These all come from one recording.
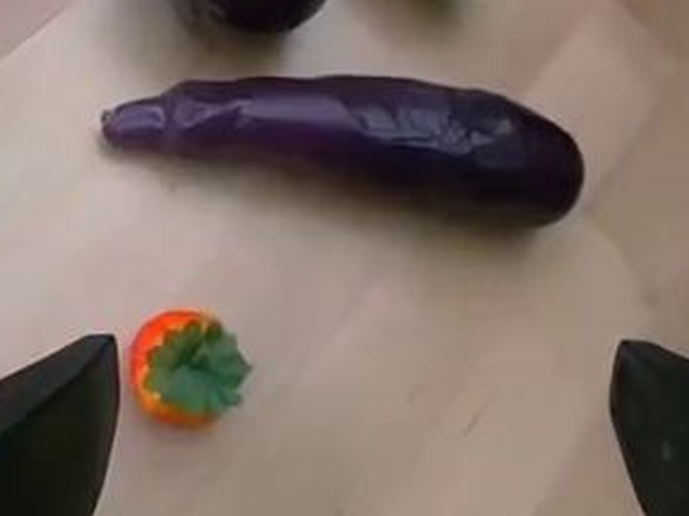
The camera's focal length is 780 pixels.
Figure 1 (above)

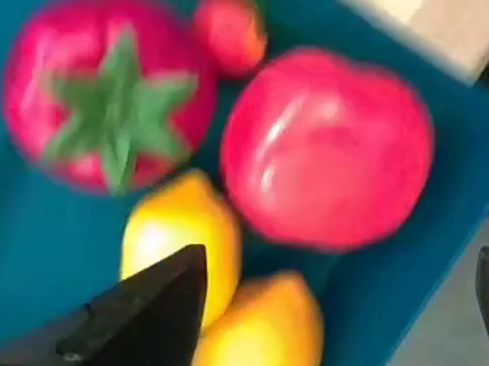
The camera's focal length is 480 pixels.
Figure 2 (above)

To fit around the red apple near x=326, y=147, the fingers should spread 8 cm.
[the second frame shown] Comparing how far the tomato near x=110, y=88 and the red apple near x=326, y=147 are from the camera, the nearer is the tomato.
